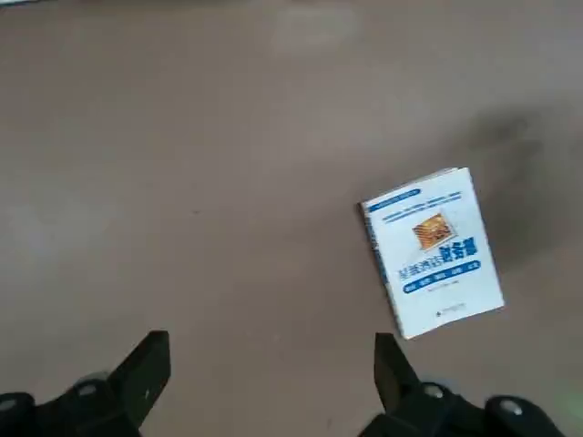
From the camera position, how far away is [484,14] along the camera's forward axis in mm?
590

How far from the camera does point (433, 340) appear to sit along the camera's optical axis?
0.609 metres

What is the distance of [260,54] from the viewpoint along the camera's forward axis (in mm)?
504

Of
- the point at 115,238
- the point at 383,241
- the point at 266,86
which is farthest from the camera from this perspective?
the point at 383,241

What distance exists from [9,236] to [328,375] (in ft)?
1.600

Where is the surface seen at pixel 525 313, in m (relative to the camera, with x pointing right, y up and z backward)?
(0.436, -0.169, -0.657)

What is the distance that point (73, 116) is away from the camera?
451 mm

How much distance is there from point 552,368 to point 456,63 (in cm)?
60.4

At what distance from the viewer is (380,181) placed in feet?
1.851

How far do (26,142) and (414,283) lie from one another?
582mm

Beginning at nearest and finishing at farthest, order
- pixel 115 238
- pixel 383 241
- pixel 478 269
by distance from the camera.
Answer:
1. pixel 115 238
2. pixel 383 241
3. pixel 478 269

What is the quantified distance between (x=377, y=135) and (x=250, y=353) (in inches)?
15.35

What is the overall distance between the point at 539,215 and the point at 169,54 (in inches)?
26.91

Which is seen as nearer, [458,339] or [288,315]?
[288,315]

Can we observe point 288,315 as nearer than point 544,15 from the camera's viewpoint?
Yes

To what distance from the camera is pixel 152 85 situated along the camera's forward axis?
472 mm

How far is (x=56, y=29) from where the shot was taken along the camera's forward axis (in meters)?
0.440

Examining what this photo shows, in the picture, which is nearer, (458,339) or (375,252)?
(375,252)

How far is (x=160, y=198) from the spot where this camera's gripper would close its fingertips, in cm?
38.1

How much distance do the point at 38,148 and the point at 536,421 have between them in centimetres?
54.3

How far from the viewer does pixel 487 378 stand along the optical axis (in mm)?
644

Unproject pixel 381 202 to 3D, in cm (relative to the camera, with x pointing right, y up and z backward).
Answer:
(13.6, 3.2, -54.5)

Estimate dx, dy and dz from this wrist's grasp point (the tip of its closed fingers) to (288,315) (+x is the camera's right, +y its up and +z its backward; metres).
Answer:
(0.001, -0.090, -0.383)

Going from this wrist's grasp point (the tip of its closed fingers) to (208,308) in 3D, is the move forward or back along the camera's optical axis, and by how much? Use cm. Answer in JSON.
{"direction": "forward", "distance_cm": 35.4}

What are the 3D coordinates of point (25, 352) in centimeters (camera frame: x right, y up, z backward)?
(-34.8, -16.8, -45.5)

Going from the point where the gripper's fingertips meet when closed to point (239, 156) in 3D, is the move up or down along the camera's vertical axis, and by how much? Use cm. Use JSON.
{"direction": "up", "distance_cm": 14.7}

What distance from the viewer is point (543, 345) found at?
672mm
